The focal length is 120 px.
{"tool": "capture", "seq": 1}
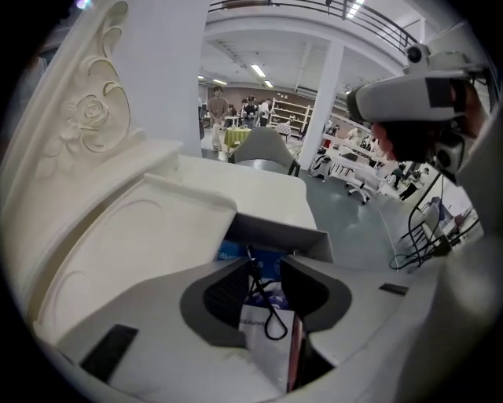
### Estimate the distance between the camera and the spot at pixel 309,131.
1764 millimeters.

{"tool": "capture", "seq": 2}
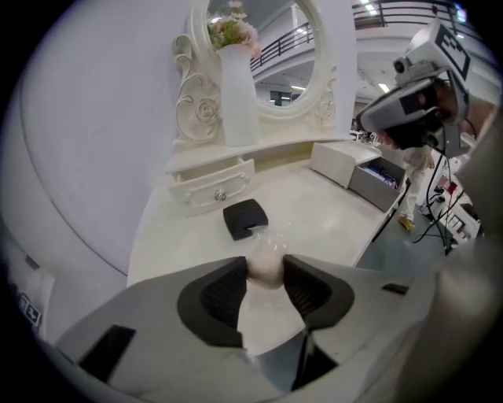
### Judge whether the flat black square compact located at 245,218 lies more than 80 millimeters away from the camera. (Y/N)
Y.

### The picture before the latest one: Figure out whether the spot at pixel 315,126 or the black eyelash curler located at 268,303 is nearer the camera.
The black eyelash curler located at 268,303.

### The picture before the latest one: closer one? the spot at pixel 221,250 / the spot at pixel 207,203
The spot at pixel 207,203.

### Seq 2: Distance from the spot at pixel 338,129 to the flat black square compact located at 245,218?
714 millimeters.

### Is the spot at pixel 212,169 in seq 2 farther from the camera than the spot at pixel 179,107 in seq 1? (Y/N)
N.

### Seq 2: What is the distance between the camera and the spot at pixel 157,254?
159 millimeters.

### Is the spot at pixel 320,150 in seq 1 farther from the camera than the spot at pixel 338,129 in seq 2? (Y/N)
Y.

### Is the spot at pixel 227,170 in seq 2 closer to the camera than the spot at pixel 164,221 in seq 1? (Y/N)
N.

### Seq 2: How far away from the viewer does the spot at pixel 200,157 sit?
241 millimeters.

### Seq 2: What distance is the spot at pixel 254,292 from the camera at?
125 millimeters.

